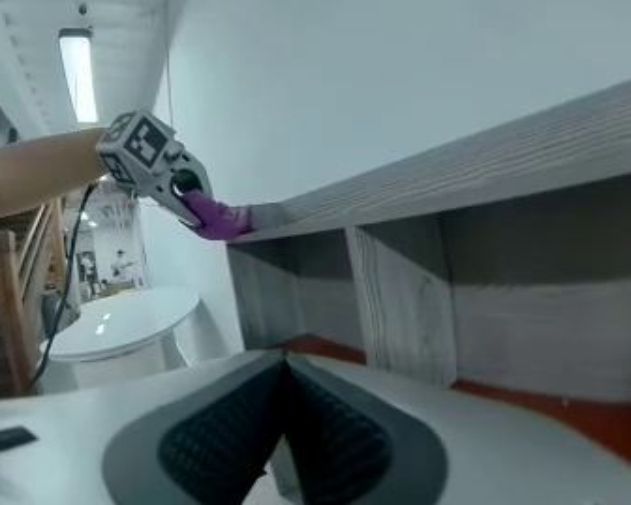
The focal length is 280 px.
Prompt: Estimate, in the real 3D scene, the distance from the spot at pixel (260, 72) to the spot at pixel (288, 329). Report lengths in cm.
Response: 55.1 centimeters.

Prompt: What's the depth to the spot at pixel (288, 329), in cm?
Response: 53.1 centimeters.

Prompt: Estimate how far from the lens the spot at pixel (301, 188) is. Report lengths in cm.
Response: 51.2 centimeters.

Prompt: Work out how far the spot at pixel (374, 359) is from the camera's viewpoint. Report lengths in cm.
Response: 23.4 centimeters.

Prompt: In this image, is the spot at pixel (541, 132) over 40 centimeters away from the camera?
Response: Nope.

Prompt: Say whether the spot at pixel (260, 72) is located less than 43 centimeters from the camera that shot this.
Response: Nope.

